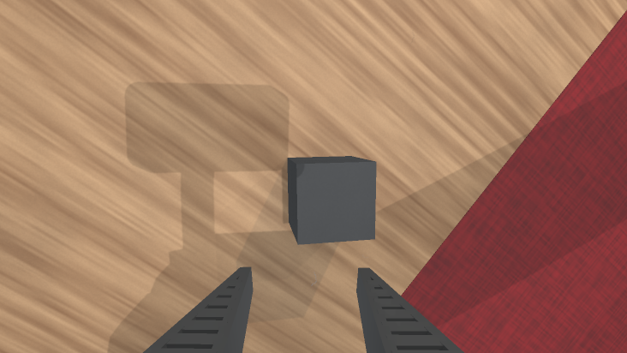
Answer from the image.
fingertips → the block @ column 331, row 199 (centimeters) ... 3.3
sideways offset of the point at column 552, row 72 from fingertips (centimeters; positive means right) ... 13.9
the point at column 37, row 147 axial distance ahead of gripper (centimeters) ... 3.4
fingertip move to the point at column 256, row 332 (centimeters; positive means right and up and forward) ... -2.6, -5.7, 2.4
